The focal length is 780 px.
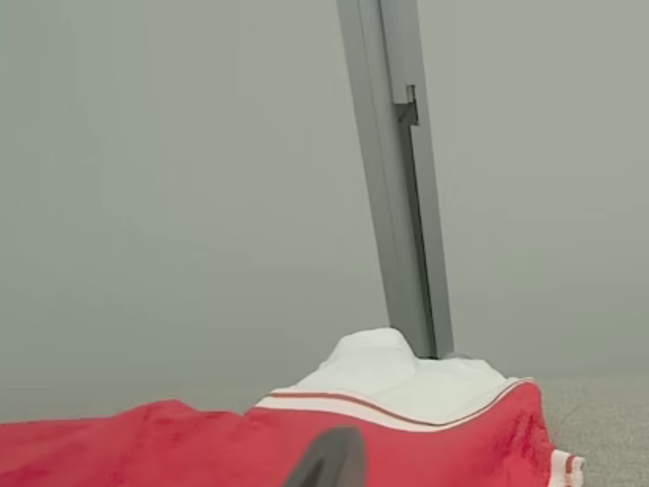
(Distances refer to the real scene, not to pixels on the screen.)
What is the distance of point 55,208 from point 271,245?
8.97 inches

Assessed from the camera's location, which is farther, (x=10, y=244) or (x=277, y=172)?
(x=10, y=244)

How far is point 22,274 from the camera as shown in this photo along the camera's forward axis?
0.929 m

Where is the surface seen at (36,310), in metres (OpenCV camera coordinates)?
(-0.312, 0.077, 0.938)

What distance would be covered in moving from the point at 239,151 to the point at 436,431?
49.6cm

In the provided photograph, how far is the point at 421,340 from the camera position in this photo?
81.5 cm

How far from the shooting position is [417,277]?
0.805 m

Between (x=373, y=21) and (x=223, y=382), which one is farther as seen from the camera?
(x=223, y=382)

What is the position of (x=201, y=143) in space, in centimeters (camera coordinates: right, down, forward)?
(-11.6, -9.4, 82.1)

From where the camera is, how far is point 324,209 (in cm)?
80.3

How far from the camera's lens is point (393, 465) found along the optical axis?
13.36 inches

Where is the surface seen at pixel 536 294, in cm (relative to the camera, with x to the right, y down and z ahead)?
(20.5, 4.6, 75.3)

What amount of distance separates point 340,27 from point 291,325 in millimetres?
301

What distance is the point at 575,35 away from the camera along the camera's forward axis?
67.8cm

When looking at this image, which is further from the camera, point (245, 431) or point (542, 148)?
point (542, 148)

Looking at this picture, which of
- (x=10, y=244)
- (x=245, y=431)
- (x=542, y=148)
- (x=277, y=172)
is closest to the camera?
(x=245, y=431)

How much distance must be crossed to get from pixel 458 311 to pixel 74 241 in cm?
40.8

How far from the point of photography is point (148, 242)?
87.1 centimetres

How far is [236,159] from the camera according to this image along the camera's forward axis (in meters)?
0.816

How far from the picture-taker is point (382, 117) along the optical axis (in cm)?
76.2

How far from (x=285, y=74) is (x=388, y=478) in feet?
1.700

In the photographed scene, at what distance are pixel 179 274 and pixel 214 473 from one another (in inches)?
20.29

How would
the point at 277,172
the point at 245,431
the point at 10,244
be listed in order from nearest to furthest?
the point at 245,431
the point at 277,172
the point at 10,244
